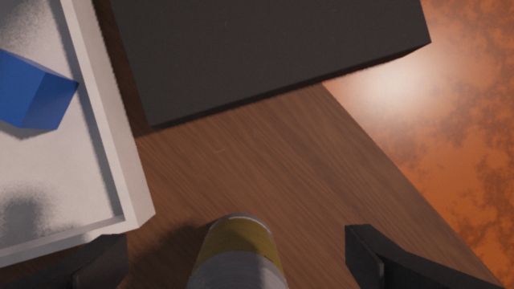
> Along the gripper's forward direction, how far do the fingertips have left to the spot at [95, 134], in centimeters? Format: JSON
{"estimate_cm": 15.1}
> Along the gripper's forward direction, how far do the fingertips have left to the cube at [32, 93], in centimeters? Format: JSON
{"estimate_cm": 10.5}
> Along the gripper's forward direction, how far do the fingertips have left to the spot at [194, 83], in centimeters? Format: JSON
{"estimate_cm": 11.4}
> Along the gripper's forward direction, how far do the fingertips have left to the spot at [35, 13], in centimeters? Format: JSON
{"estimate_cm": 15.5}
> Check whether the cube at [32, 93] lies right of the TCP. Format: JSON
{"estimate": false}
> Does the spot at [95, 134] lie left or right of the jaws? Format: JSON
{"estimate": "left"}
